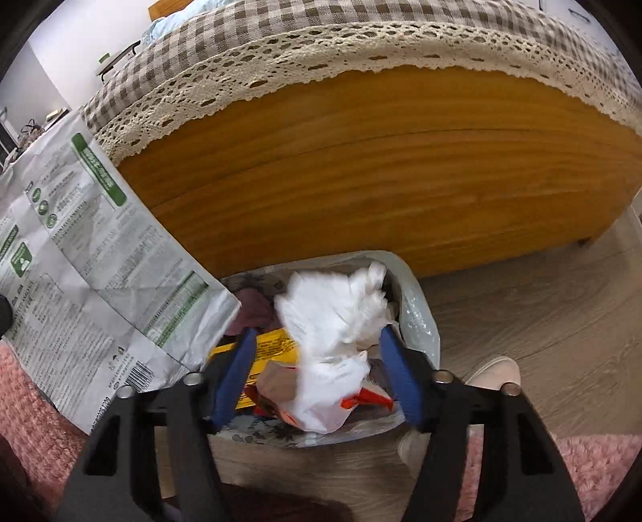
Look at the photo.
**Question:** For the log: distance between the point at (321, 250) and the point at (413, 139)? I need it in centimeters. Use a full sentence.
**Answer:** distance from the point at (321, 250) to the point at (413, 139) is roughly 15.7 centimetres

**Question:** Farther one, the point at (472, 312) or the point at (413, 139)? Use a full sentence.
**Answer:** Comparing how far the point at (472, 312) and the point at (413, 139) are from the camera, the farther is the point at (472, 312).

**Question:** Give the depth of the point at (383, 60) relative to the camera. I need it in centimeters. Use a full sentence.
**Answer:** From the lens, the point at (383, 60) is about 9.3 centimetres away.

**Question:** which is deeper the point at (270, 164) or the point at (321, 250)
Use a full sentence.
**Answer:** Ranking the point at (270, 164) and the point at (321, 250) by depth, the farther comes out as the point at (321, 250).

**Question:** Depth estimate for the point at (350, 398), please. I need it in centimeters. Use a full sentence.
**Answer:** Along the camera's viewing axis, the point at (350, 398) is 19.0 centimetres out.

